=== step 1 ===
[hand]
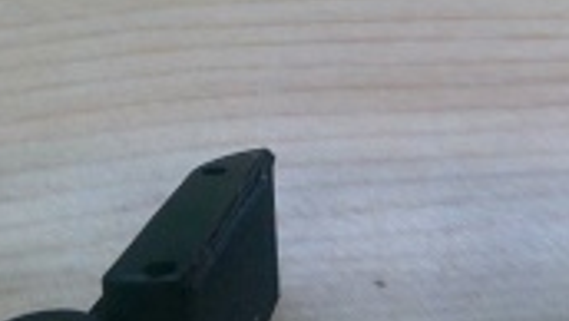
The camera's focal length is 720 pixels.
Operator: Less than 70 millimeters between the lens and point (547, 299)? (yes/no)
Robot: No
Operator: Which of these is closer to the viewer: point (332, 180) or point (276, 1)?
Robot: point (332, 180)
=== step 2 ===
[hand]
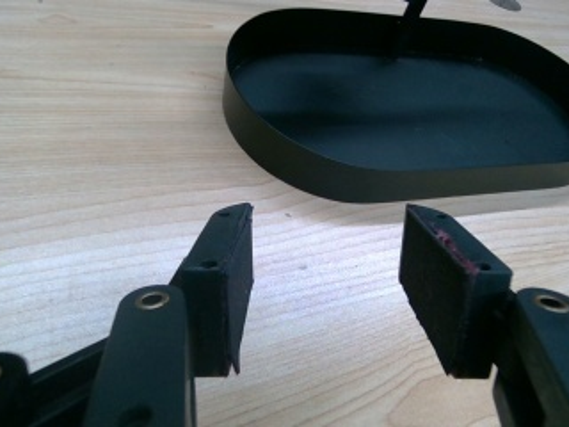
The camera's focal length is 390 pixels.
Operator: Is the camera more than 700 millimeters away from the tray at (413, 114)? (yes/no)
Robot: No
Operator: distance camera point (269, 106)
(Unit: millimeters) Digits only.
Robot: 247
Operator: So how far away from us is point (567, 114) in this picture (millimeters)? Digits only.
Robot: 322
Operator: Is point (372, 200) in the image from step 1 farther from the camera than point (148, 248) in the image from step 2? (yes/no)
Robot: No
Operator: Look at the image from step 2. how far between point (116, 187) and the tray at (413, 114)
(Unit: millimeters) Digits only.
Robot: 204
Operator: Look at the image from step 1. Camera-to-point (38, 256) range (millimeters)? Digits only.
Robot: 122
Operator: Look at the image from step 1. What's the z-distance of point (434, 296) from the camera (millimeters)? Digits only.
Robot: 115
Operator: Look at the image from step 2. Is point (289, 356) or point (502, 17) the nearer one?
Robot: point (289, 356)
